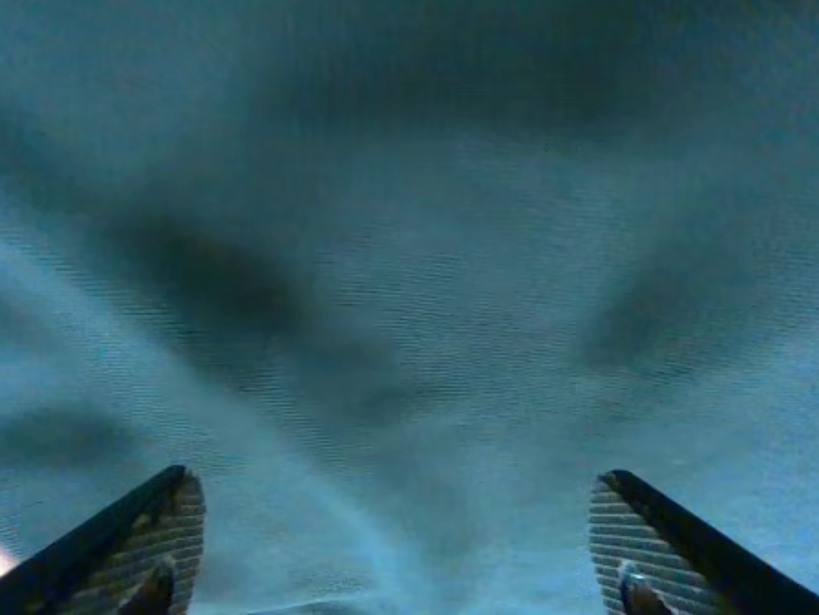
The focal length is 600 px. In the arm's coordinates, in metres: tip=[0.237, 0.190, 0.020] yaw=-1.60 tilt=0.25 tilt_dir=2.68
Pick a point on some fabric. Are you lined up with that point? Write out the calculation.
Fabric: pixel (406, 238)
Spot straight below the gripper: (410, 371)
Offset right in the picture ≈ -0.002 m
Offset up in the picture ≈ 0.031 m
Picture right, in the arm's axes = (cos(yaw), sin(yaw)) = (cos(-1.60), sin(-1.60)) = (-0.029, -1.000)
Picture up, in the arm's axes = (-sin(yaw), cos(yaw)) = (1.000, -0.029)
Move = offset right · picture right + offset up · picture up = -0.002 · (-0.029, -1.000) + 0.031 · (1.000, -0.029) = (0.031, 0.001) m
Goal = tip + move = (0.237, 0.190) + (0.031, 0.001) = (0.268, 0.191) m
Length of the move = √(0.031² + 0.001²) = 0.031 m
Lined up (within 0.02 m)? 0.031 ≥ 0.02, so no
